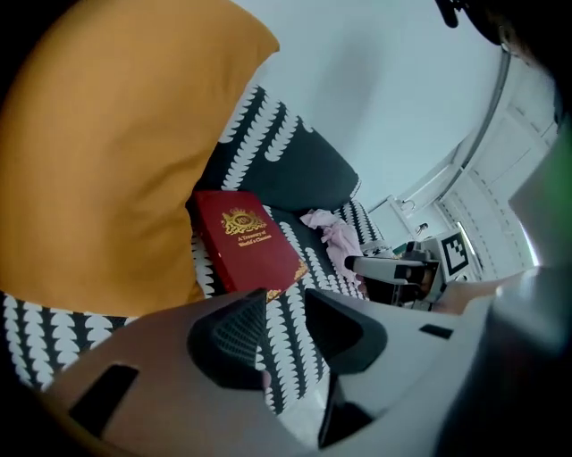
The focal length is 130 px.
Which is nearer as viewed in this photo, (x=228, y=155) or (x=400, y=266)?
(x=400, y=266)

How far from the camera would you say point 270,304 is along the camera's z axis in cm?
25.0

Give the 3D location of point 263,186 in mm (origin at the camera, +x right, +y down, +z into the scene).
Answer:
(-64, -117, 387)

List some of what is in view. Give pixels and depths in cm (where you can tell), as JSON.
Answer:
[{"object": "red book", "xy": [244, 252], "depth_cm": 23.4}, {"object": "patterned seat", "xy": [36, 327]}, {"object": "orange cushion", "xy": [107, 162]}]

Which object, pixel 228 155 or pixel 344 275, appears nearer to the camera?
pixel 228 155

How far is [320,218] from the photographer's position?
1.803 ft

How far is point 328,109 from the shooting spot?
13.29 inches

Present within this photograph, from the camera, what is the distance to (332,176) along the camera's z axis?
0.516 meters

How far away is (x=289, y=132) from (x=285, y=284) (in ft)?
1.175

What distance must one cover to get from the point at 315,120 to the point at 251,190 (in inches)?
11.99

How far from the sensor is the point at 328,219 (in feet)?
1.853

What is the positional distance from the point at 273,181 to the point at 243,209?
14.3 cm

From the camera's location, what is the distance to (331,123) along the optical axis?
0.386 m

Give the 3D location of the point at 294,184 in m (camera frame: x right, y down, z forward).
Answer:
(0.032, -0.139, 0.441)

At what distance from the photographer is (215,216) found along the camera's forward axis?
24.8 centimetres

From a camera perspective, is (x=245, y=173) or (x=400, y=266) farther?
(x=245, y=173)

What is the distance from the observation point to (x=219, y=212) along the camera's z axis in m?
0.259

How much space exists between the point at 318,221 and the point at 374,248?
316mm
